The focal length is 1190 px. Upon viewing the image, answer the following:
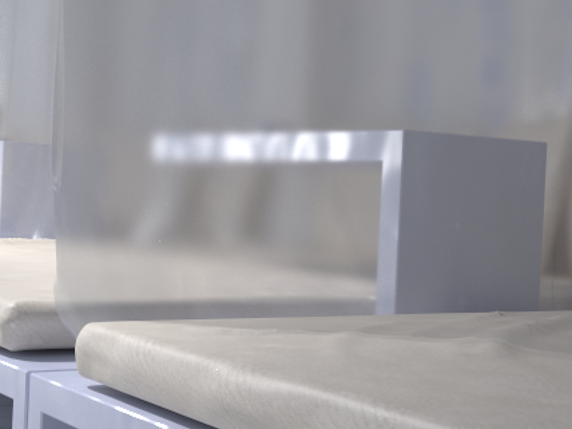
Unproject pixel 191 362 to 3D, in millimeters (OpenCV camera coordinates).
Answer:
(-120, 189, 1510)

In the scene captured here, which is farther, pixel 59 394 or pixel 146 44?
pixel 146 44

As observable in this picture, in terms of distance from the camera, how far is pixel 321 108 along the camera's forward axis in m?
2.22

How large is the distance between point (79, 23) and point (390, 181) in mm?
716

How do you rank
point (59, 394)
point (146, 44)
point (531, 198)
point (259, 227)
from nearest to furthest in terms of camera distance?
point (59, 394) → point (146, 44) → point (259, 227) → point (531, 198)

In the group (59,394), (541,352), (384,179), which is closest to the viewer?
(541,352)

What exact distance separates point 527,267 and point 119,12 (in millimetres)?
1070

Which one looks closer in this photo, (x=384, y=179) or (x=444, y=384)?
(x=444, y=384)

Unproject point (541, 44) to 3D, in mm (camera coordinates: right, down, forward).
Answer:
(551, -366, 2566)

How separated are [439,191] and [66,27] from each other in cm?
84

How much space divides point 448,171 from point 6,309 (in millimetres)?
915

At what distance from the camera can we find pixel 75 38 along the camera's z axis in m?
1.95

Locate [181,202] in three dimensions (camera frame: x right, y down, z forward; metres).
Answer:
(-0.18, -0.02, 2.04)

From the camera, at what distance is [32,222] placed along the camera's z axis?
4274 mm

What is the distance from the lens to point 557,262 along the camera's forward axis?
8.69 feet

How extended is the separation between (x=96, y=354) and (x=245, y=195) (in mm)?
504

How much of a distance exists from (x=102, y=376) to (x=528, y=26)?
130 cm

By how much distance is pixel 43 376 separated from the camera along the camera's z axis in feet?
6.16

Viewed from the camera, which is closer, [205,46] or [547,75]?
[205,46]

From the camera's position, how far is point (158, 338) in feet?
5.38

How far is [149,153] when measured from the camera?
2031 mm

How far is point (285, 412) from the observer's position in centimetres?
132

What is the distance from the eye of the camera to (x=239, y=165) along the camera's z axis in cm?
210
